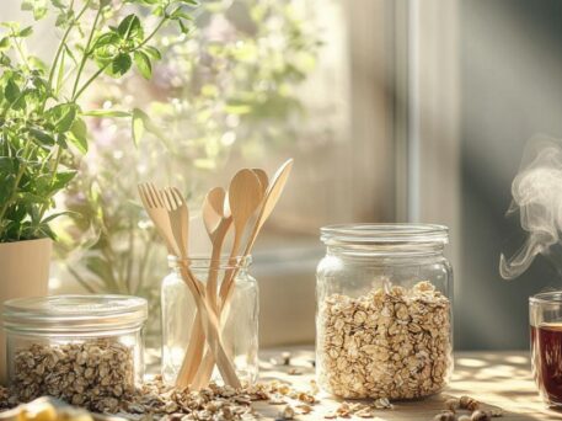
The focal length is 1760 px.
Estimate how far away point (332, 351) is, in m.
1.319
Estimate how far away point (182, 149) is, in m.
1.579
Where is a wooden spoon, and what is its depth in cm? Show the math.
Position in the image: (256, 228)
Edges: (197, 385), (290, 159)
Size in the image = √((290 − 197)² + (385 − 159)²) = 244 px
True size ≈ 18.6 cm
Depth = focal length × true size / size in the image = 1760 × 18.6 / 244 = 134.2 cm
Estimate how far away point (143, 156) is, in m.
1.553
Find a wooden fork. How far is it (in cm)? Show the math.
Position in the image: (202, 300)
Edges: (170, 187), (229, 384)
Size in the image = √((229 − 170)² + (384 − 187)²) = 206 px
True size ≈ 15.4 cm
Depth = focal length × true size / size in the image = 1760 × 15.4 / 206 = 131.6 cm
